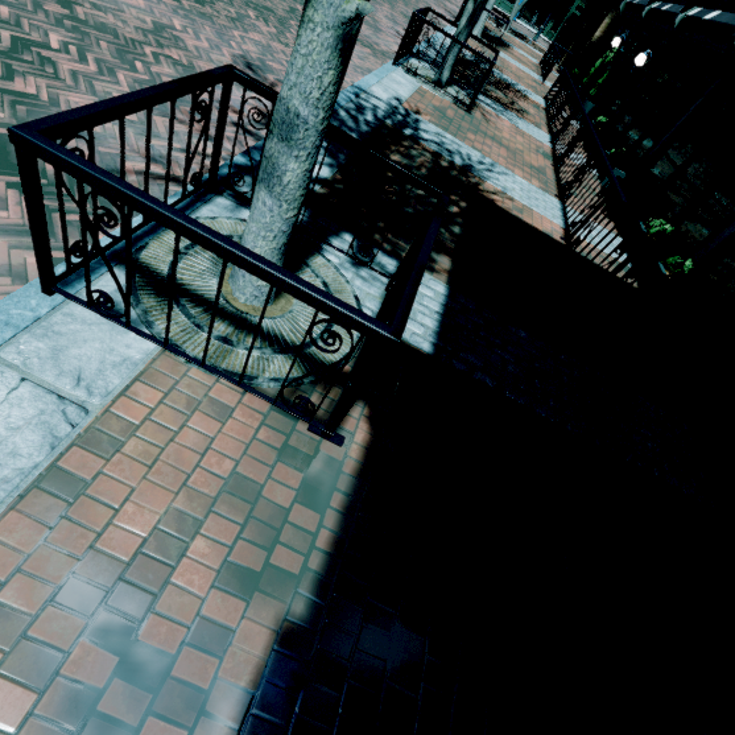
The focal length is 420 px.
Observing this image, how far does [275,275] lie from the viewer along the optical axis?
2023mm

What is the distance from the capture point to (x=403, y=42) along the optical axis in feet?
30.5

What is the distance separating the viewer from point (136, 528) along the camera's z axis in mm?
2055

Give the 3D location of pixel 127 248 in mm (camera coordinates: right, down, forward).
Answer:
(-1266, -623, 2188)

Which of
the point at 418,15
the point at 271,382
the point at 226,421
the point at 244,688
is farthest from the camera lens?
the point at 418,15

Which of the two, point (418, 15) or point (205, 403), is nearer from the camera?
point (205, 403)

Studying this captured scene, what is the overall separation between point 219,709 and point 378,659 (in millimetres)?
789

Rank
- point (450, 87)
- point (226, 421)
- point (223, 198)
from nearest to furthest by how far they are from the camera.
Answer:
point (226, 421)
point (223, 198)
point (450, 87)

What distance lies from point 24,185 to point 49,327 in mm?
810

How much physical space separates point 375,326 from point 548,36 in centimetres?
4598

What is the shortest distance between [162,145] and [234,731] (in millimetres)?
4891

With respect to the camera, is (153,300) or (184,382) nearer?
(184,382)

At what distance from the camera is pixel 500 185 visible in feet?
24.9

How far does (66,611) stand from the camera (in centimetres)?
177

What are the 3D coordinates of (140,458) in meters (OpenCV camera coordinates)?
(-1.24, 0.50, 2.27)

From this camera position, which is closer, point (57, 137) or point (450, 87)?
point (57, 137)

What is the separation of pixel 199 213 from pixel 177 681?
3392 millimetres

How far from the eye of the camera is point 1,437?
2030 millimetres

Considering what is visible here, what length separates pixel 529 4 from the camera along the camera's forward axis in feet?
116

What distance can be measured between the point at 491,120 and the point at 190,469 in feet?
36.5

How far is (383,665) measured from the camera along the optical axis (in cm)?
215

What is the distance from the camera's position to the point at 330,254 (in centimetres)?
414

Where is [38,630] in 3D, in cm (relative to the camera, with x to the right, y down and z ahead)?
(-136, 108, 169)
